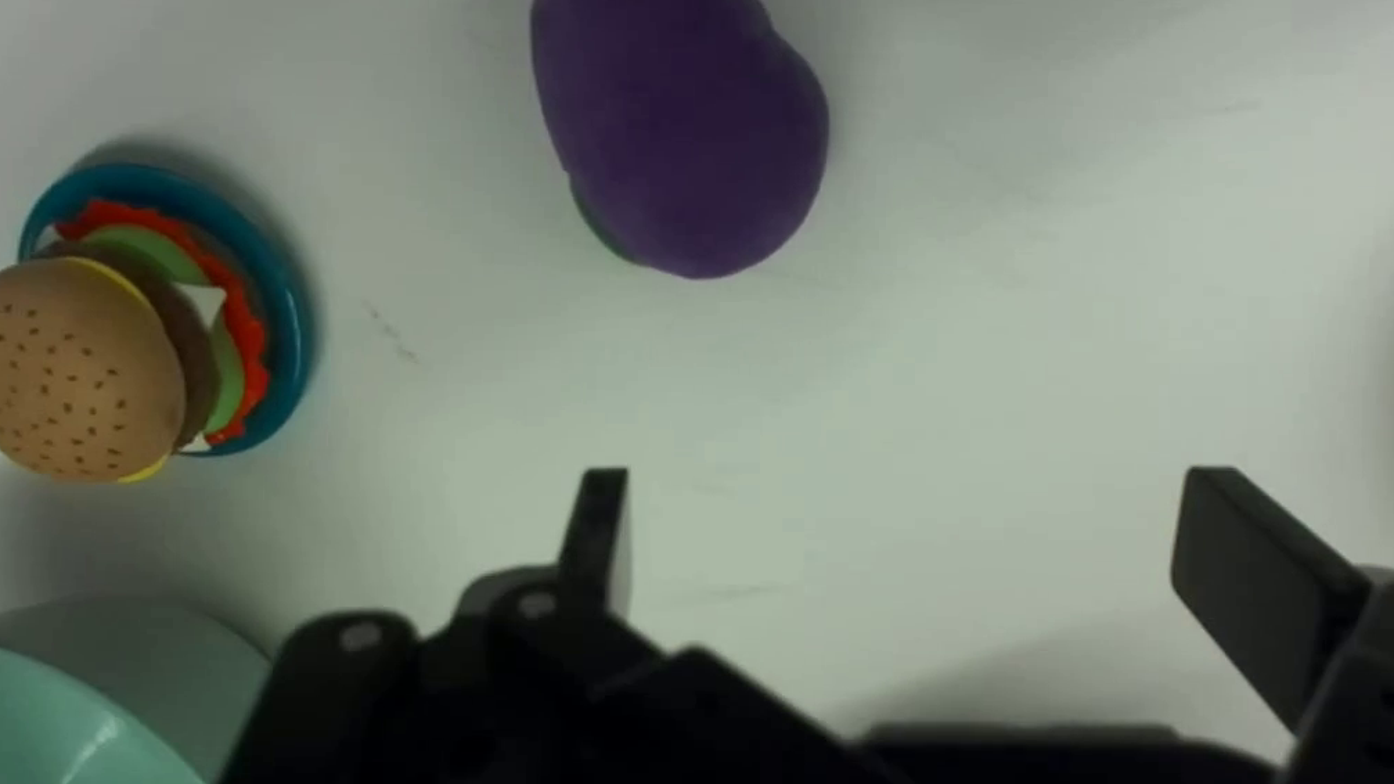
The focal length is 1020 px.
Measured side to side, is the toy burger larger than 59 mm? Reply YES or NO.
YES
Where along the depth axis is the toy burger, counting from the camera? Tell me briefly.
Its depth is about 273 mm.
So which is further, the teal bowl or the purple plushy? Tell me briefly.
The teal bowl, I'd say.
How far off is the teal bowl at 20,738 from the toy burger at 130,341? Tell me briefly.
roughly 205 mm
